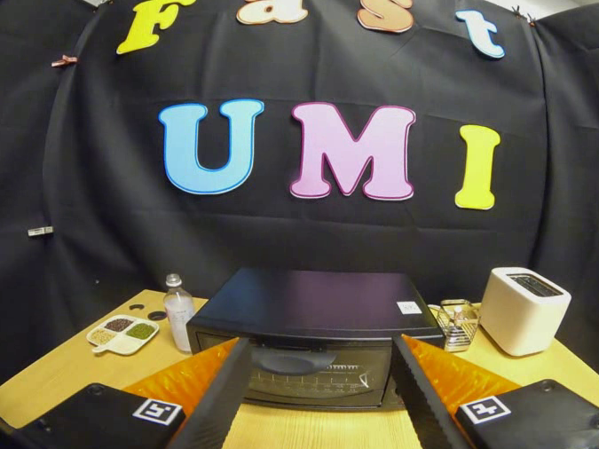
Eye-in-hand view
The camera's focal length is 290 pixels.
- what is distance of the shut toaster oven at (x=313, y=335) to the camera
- 0.309 meters
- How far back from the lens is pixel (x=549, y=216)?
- 0.765 meters
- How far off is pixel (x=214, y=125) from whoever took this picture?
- 0.773 meters
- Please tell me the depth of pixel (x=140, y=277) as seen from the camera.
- 0.840 meters
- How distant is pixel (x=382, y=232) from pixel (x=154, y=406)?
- 0.803 meters
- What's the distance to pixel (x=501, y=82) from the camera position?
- 0.728 meters
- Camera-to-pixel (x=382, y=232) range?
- 0.816 meters
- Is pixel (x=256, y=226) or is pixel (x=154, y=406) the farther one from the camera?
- pixel (x=256, y=226)
